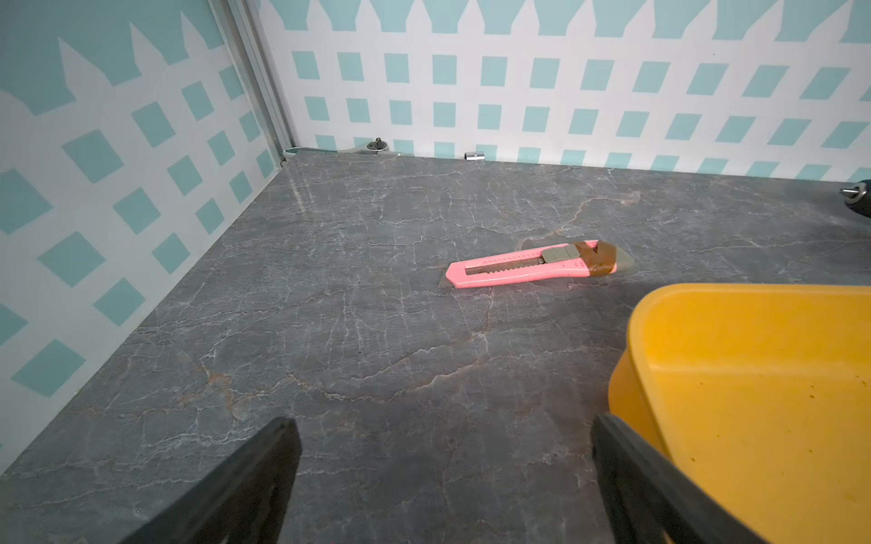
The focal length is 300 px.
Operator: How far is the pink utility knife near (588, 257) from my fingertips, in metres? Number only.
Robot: 0.214
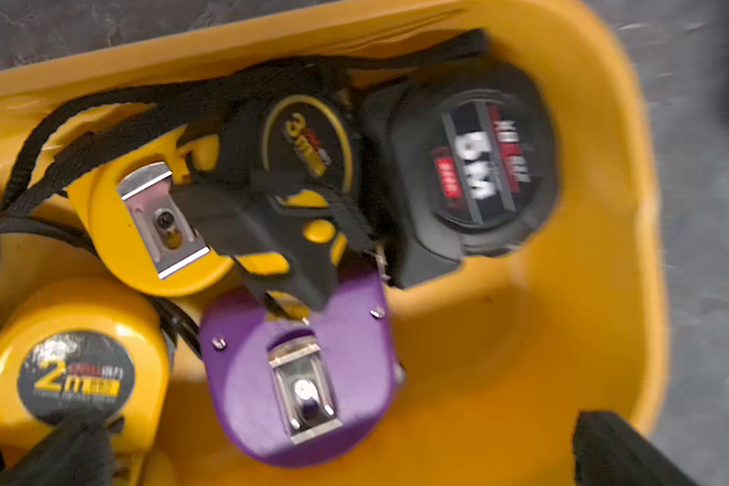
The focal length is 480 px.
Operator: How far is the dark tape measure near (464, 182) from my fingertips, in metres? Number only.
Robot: 0.097
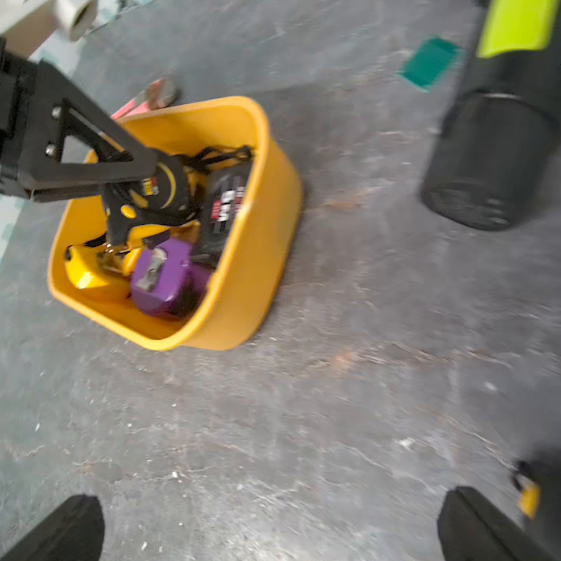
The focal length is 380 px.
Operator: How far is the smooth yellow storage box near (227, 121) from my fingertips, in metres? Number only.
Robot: 0.252
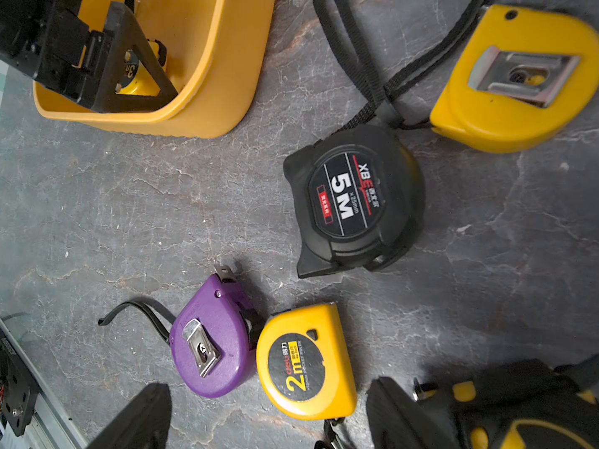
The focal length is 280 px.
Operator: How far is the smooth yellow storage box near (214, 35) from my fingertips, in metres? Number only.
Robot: 0.185
